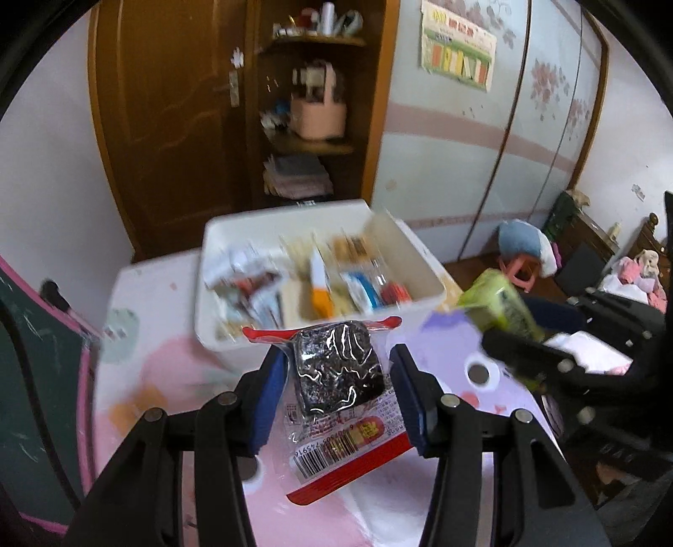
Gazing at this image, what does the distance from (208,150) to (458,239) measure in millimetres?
1503

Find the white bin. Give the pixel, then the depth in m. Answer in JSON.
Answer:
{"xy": [425, 269], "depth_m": 0.357}

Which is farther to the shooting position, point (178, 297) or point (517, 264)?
point (517, 264)

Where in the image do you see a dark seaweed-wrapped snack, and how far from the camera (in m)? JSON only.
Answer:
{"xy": [337, 370], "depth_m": 0.108}

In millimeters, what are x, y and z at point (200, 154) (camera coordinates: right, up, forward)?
(-720, 700, 1116)

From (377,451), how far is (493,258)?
6.347 feet

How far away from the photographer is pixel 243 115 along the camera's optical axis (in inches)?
41.68

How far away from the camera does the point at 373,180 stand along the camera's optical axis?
90.5 centimetres

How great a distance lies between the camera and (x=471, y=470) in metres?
0.047

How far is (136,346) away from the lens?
314 mm

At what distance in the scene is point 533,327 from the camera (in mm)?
120

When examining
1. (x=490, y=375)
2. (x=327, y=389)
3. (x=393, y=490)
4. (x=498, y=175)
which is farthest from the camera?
(x=498, y=175)

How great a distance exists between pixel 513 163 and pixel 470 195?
0.377 meters

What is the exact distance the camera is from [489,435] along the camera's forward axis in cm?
6.2

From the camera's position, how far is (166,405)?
0.867 feet

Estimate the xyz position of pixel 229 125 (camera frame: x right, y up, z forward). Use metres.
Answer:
(-0.542, 0.826, 1.068)

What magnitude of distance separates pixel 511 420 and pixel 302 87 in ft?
4.653

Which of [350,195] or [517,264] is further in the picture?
[517,264]

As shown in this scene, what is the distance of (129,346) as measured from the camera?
1.017 ft
